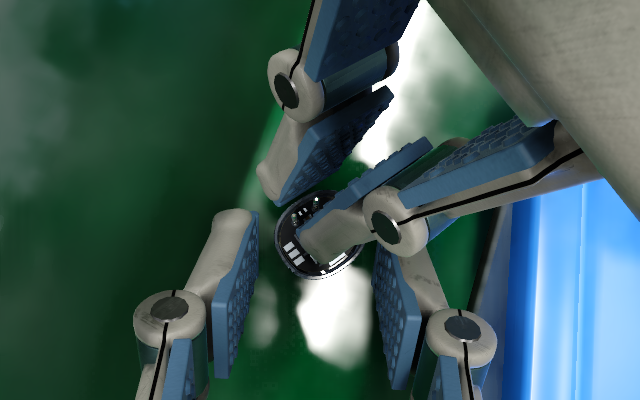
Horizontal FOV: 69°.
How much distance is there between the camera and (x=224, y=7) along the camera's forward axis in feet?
0.56

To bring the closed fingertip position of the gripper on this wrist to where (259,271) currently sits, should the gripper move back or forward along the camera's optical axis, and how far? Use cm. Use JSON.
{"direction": "forward", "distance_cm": 2.1}

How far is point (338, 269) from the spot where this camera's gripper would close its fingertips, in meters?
0.01

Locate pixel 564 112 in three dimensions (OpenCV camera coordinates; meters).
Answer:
(0.019, -0.007, 0.036)

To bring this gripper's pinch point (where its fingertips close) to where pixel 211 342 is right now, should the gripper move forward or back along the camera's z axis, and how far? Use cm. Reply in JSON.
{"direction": "back", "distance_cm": 1.9}

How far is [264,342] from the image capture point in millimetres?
152

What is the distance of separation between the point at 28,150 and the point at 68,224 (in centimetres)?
3.0

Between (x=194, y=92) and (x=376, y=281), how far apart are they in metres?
0.09

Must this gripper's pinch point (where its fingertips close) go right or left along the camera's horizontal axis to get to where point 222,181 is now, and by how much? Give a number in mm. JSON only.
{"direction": "left", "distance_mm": 33}

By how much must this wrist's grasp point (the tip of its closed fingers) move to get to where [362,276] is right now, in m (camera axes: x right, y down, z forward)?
(0.015, 0.004, 0.021)

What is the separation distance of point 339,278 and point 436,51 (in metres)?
0.09

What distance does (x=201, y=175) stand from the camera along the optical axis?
0.16 metres

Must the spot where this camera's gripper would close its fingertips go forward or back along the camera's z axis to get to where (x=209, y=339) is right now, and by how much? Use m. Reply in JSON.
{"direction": "back", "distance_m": 0.020}

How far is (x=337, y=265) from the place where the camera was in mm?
153

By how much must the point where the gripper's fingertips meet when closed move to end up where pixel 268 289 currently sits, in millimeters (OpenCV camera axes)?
(-16, 8, 20)

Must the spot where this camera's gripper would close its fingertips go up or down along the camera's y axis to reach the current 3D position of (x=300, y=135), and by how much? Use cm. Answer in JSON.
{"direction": "up", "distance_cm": 3.6}

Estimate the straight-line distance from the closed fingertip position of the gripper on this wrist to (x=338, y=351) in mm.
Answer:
34

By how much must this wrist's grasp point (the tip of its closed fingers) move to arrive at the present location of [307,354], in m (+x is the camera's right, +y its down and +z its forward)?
(-0.003, 0.029, 0.017)

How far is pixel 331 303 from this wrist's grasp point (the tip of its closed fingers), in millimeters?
24

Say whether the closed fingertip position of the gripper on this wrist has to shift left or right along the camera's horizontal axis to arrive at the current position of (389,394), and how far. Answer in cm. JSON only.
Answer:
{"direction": "right", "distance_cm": 2.4}
